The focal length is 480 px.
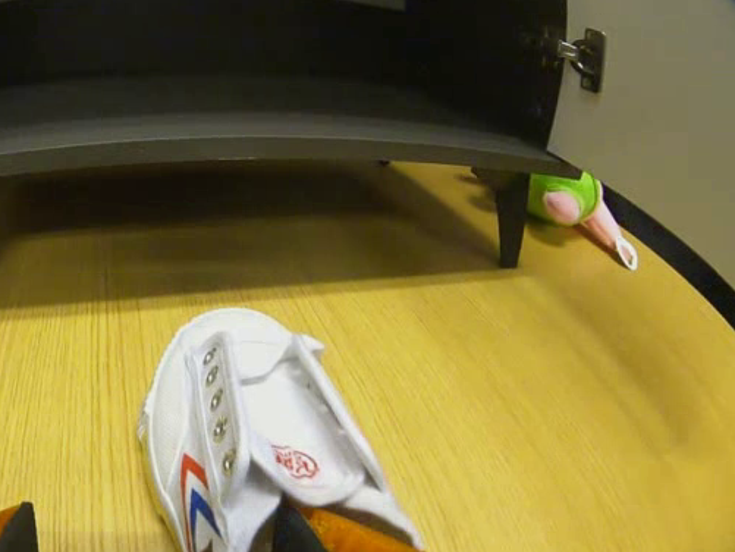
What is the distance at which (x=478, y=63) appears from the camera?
396mm

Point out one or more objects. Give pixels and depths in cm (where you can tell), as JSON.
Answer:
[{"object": "shoe cabinet", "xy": [201, 132], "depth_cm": 22.0}, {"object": "wooden floor", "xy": [553, 411], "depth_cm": 27.0}, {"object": "white shoe", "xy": [245, 470]}]

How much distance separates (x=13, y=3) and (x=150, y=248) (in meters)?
0.311

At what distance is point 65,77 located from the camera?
341mm

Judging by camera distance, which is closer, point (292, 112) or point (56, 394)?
point (56, 394)

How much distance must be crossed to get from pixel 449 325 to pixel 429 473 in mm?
128

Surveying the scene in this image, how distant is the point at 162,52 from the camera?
0.379 m

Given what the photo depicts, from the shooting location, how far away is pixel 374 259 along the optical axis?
371 millimetres

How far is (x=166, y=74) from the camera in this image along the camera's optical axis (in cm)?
36.9

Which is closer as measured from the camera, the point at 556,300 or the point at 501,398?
the point at 501,398

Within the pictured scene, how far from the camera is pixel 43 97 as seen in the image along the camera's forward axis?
0.264 m

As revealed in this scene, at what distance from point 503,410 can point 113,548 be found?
0.722 ft

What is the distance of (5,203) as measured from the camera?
344 millimetres

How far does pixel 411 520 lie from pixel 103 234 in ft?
1.041

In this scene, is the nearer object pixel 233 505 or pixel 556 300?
pixel 233 505

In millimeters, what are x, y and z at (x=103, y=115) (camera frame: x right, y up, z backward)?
(-145, 113, -231)

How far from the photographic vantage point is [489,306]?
1.150 ft

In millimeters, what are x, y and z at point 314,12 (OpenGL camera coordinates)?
(-22, 306, -419)
